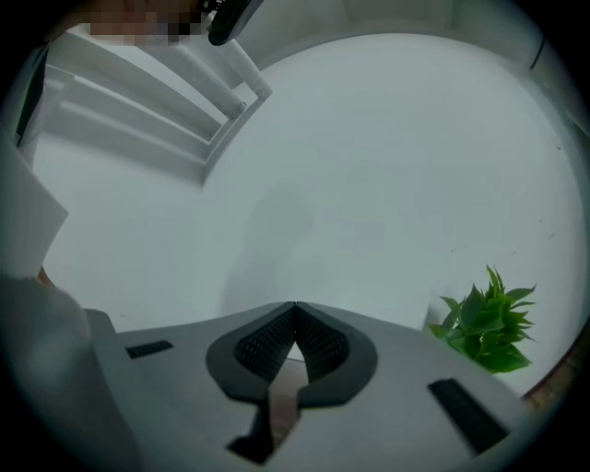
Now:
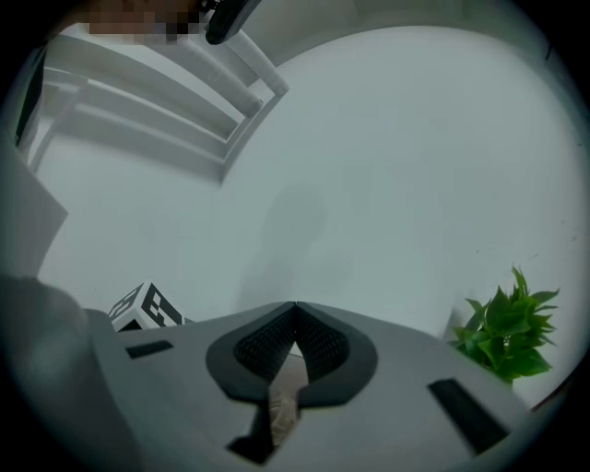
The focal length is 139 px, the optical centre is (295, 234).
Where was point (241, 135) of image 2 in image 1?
[223, 137]
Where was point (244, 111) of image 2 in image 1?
[228, 113]
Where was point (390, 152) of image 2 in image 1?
[365, 155]
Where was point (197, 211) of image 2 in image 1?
[179, 213]
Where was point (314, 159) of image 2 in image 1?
[293, 162]
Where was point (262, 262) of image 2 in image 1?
[243, 263]
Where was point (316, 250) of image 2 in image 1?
[294, 250]
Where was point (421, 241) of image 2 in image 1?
[395, 240]
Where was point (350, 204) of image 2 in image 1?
[326, 205]
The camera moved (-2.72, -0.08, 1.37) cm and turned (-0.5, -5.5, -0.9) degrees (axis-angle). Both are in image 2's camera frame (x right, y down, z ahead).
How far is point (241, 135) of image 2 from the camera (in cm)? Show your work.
In image 1: (223, 137)
Lens distortion: too large to triangulate
Depth by eye ≈ 70.6 cm
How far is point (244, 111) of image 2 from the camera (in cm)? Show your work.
In image 1: (228, 113)
Lens distortion: too large to triangulate
Depth by eye ≈ 64.1 cm
